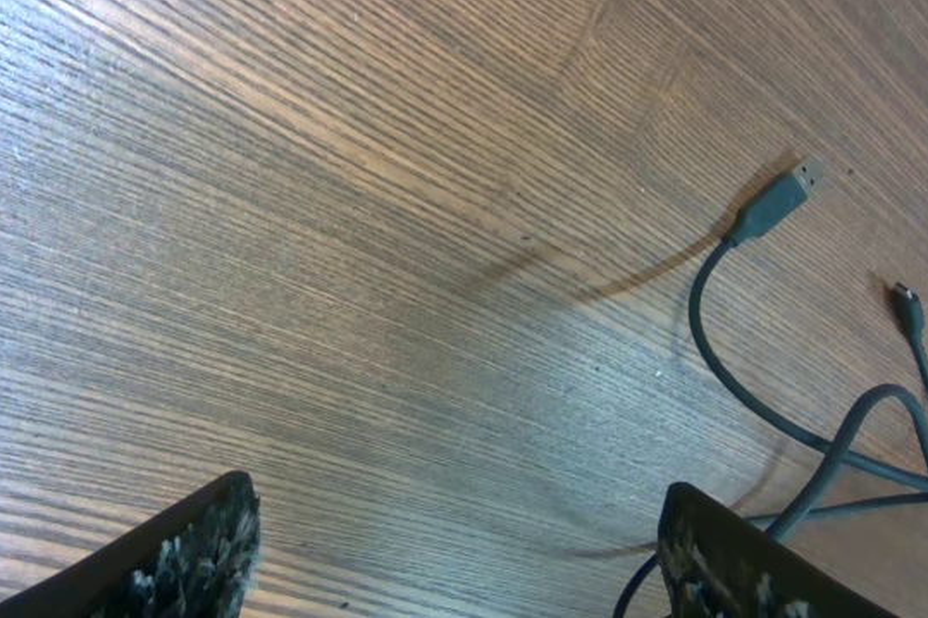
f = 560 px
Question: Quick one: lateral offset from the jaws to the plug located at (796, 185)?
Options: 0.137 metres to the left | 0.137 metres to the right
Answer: 0.137 metres to the right

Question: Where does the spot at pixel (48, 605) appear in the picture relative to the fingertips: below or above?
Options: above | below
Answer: below

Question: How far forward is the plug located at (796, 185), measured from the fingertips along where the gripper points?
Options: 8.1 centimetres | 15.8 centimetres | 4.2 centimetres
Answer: 15.8 centimetres

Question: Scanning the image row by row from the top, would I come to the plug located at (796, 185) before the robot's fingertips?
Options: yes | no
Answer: yes

